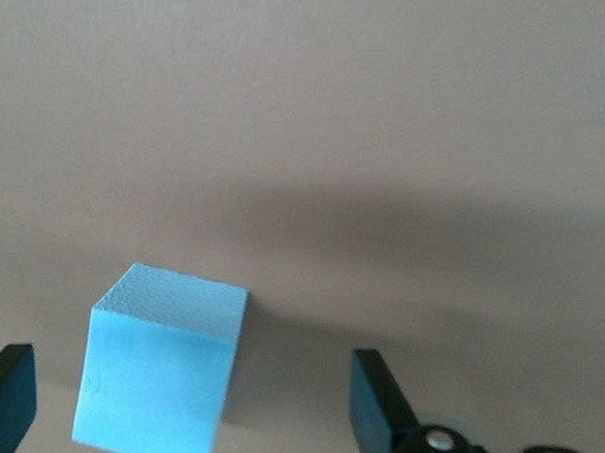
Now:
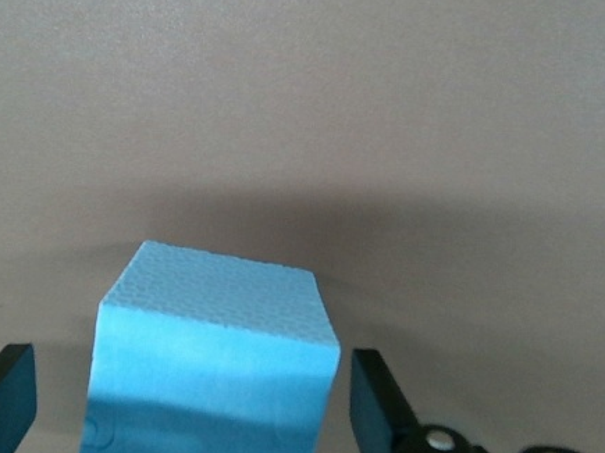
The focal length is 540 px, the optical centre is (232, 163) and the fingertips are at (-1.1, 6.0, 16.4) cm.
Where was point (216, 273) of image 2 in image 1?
[177, 289]
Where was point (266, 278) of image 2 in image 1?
[209, 294]
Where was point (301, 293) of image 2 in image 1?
[229, 305]
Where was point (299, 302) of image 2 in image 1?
[224, 311]
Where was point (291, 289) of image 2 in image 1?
[224, 302]
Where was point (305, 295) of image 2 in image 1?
[231, 306]
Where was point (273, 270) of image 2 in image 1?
[217, 287]
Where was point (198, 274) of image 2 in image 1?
[163, 289]
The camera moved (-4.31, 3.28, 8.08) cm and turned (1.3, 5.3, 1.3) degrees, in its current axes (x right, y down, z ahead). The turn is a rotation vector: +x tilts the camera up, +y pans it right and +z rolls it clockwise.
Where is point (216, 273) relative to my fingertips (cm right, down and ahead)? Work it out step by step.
In image 1: (177, 289)
Lens distortion: small
With the camera's turn undone = (177, 289) rotated by (-1.3, -5.3, -1.3) degrees = (129, 306)
Shift in x = 129 - 216 = -87 px
Pixels from centre = 129 - 232 = -103 px
Depth = (focal length * move right - pixels from centre * move ahead) / shift = (540 * (-4.31) - (-103) * 8.08) / (-87) = (-2327.4 - (-832.24)) / (-87) = -1495.16 / (-87) = 17.2 cm
Right of the camera = (x - centre x) * depth / focal length = (216 - 232) * 17.2 / 540 = -0.5 cm
Down from the camera = (y - centre y) * depth / focal length = (273 - 163) * 17.2 / 540 = 3.5 cm
From the fingertips = (right, down, depth) - fingertips = (-0.5, 3.5, 17.2) - (-1.1, 6.0, 16.4) = (0.6, -2.5, 0.8) cm
Is that point where the fingertips would close? no
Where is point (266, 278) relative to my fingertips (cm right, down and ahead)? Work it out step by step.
In image 1: (209, 294)
Lens distortion: small
With the camera's turn undone = (209, 294) rotated by (-1.3, -5.3, -1.3) degrees = (162, 309)
Shift in x = 162 - 266 = -104 px
Pixels from centre = 162 - 232 = -70 px
Depth = (focal length * move right - pixels from centre * move ahead) / shift = (540 * (-4.31) - (-70) * 8.08) / (-104) = (-2327.4 - (-565.6)) / (-104) = -1761.8 / (-104) = 16.9 cm
Right of the camera = (x - centre x) * depth / focal length = (266 - 232) * 16.9 / 540 = 1.1 cm
Down from the camera = (y - centre y) * depth / focal length = (278 - 163) * 16.9 / 540 = 3.6 cm
From the fingertips = (right, down, depth) - fingertips = (1.1, 3.6, 16.9) - (-1.1, 6.0, 16.4) = (2.2, -2.4, 0.5) cm
Is that point where the fingertips would close? no
